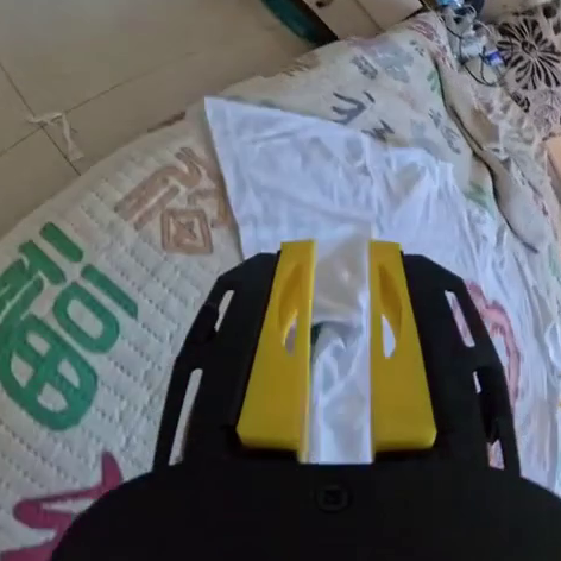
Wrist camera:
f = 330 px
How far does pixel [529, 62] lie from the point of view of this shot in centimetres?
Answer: 81.0 cm
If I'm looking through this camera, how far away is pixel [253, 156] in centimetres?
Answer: 27.2 cm
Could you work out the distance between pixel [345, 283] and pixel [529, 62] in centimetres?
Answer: 126.3 cm
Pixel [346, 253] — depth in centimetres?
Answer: 29.2 cm
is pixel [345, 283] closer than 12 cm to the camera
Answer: no
